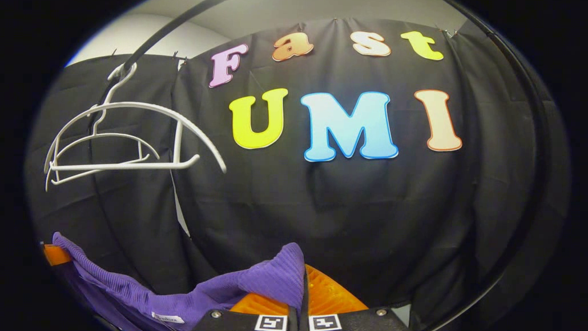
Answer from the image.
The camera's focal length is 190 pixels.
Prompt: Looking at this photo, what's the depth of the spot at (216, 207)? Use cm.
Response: approx. 80.7 centimetres

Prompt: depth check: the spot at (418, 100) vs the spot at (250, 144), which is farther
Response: the spot at (250, 144)

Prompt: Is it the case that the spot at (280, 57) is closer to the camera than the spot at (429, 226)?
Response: no

